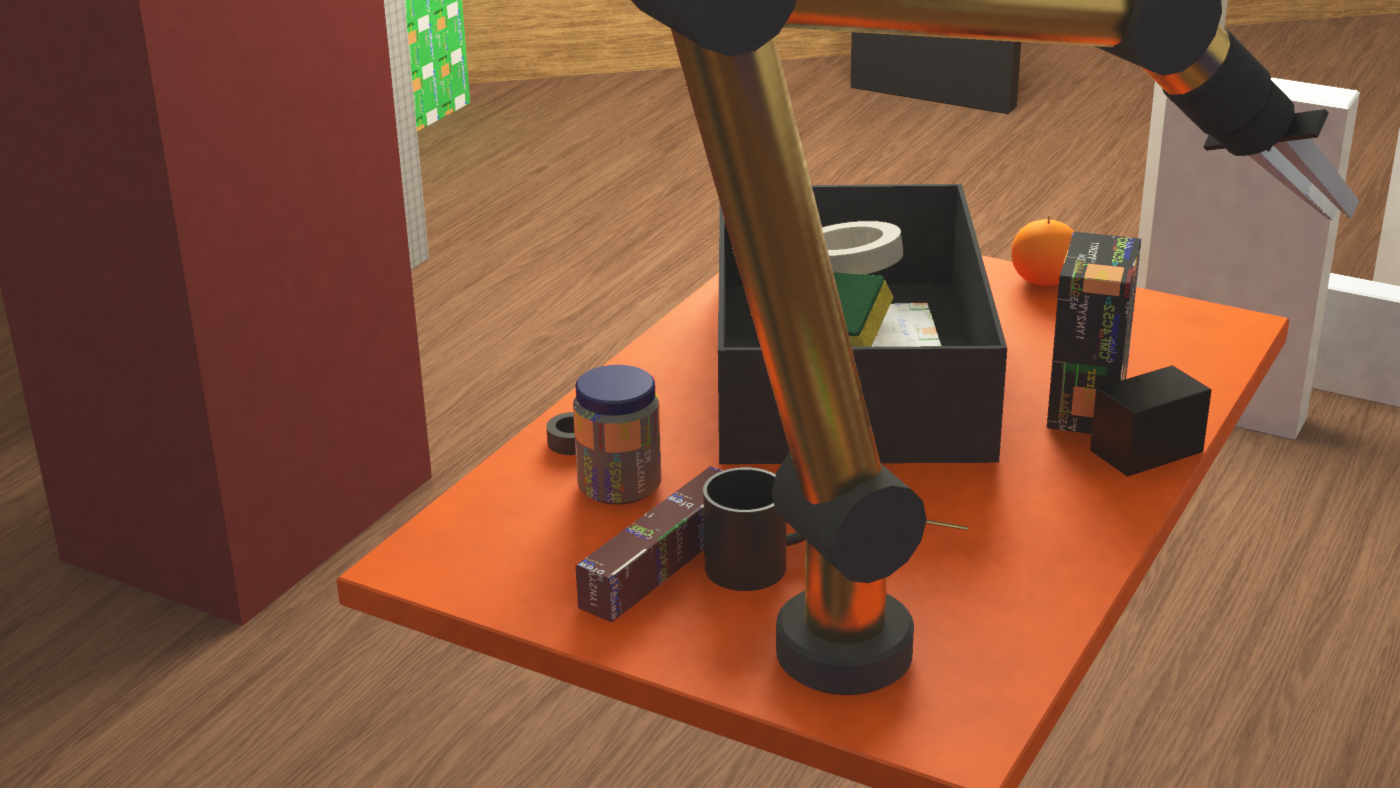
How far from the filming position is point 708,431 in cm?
179.3

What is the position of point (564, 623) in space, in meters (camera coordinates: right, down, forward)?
(-0.111, 0.187, 1.525)

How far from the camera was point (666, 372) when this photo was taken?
1899 millimetres

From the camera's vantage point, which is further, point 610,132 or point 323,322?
point 610,132

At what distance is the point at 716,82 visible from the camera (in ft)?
3.840

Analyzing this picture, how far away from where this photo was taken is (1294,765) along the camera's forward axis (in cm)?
270.5

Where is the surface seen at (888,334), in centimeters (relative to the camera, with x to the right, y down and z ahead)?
(19.1, -6.0, 189.2)

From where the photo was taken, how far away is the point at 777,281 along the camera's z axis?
1258 mm

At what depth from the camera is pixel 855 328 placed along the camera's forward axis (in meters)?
1.799

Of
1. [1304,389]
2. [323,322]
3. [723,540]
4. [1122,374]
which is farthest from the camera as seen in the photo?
[1304,389]

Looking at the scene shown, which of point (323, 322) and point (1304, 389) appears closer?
point (323, 322)

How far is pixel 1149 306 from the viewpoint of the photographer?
2.012m

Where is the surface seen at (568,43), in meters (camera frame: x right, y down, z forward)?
(-0.373, -0.994, 5.300)

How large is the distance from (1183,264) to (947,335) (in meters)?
1.641

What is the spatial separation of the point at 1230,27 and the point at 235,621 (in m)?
3.799

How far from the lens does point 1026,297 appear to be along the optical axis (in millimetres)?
2036

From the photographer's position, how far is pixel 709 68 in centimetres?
116.5

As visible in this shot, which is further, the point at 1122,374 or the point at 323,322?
the point at 323,322

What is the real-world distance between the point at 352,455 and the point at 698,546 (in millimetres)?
1701

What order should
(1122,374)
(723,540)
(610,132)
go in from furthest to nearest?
(610,132)
(1122,374)
(723,540)

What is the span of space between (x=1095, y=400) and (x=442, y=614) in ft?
2.067

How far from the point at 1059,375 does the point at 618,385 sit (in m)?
0.423

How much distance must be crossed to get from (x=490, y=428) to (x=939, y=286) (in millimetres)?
1686
